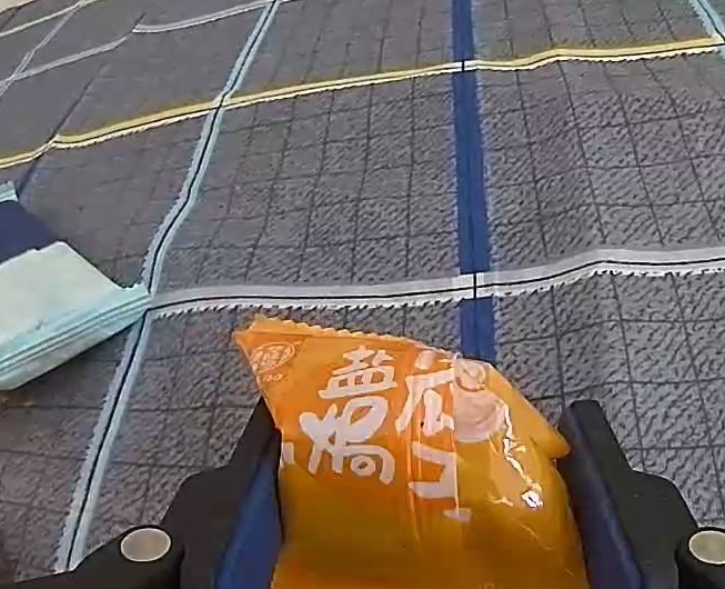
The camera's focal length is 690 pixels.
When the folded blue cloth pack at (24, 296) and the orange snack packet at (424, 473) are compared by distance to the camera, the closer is the orange snack packet.
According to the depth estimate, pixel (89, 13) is 0.455 m from the camera.
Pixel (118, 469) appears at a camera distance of 0.175 m.
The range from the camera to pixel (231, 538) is 0.086 m.
